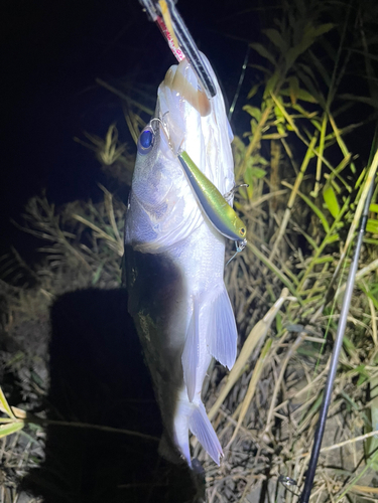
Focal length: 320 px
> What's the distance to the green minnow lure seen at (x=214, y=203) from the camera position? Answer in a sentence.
Along the camera's viewing axis, the green minnow lure seen at (x=214, y=203) is 23 centimeters out.
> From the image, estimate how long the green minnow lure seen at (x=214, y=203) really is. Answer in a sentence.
The physical length of the green minnow lure seen at (x=214, y=203) comes to roughly 8 centimeters.
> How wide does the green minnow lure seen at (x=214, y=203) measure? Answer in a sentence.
The width across the green minnow lure seen at (x=214, y=203) works out to 2 centimeters.
